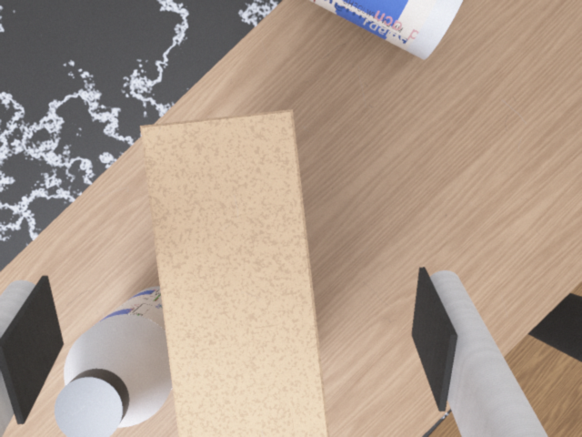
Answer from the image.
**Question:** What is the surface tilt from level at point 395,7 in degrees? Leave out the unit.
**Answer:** 39

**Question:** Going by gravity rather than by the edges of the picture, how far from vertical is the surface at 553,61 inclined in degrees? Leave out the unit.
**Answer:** 90

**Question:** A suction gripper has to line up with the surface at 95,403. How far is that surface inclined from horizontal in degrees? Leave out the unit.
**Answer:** 0

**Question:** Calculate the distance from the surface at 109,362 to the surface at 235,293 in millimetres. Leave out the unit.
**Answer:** 137

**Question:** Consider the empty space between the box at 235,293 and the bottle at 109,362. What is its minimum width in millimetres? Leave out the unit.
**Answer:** 26

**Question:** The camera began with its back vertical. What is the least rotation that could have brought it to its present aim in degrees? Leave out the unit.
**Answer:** 87

